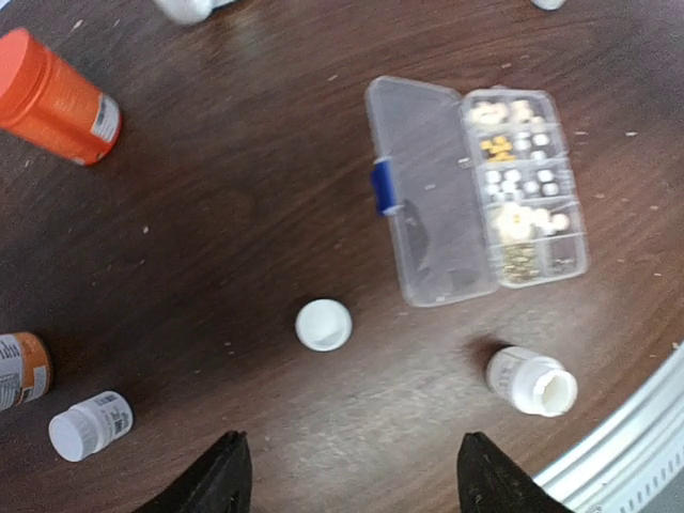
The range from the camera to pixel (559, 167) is 218 mm.
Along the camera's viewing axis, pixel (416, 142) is 195 mm out.
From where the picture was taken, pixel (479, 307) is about 214 mm away.
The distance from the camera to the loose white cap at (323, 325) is 200 mm.
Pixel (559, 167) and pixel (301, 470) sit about 270 mm from each other.
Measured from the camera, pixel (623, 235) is 219 mm away.
